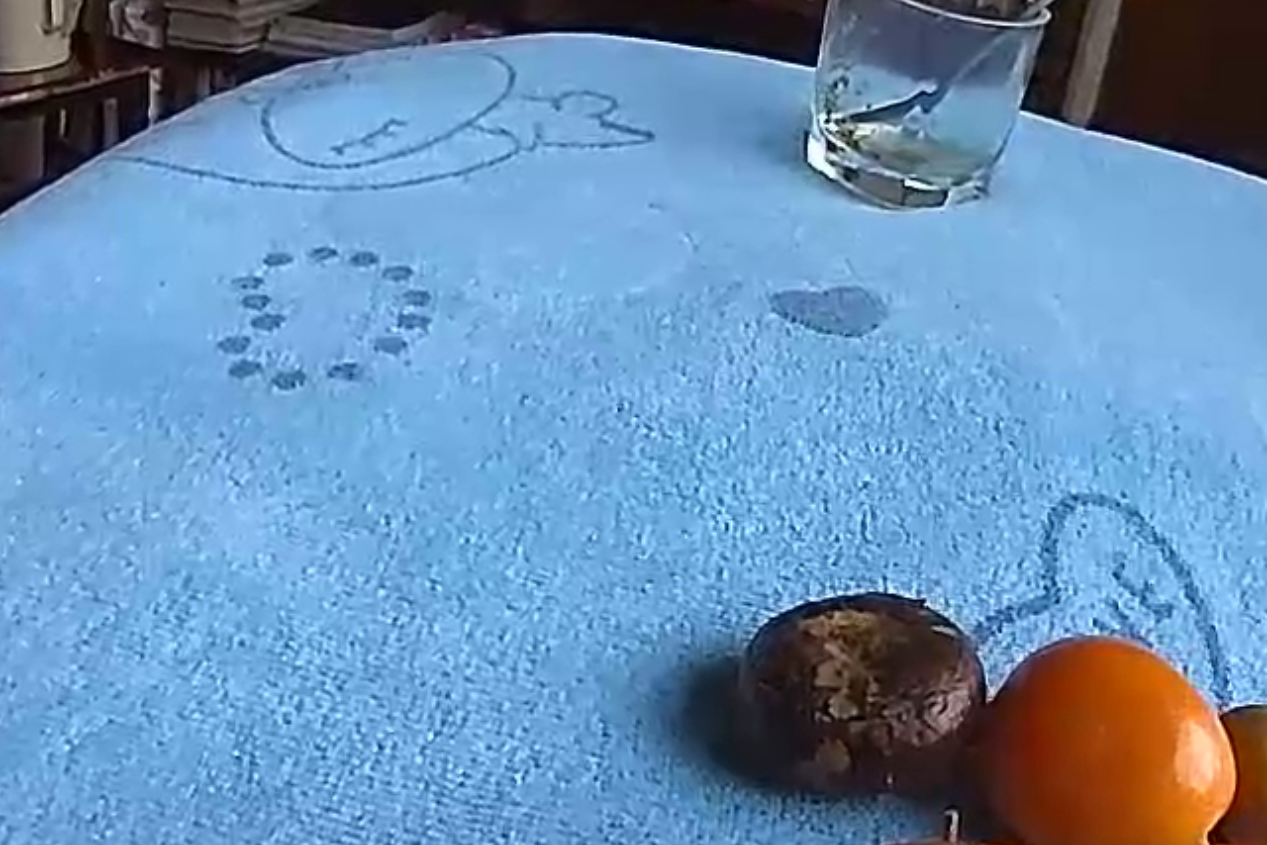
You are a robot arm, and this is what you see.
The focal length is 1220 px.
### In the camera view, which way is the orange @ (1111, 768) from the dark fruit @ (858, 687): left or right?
Right.

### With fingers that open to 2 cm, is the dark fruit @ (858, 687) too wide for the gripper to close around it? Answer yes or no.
Yes.

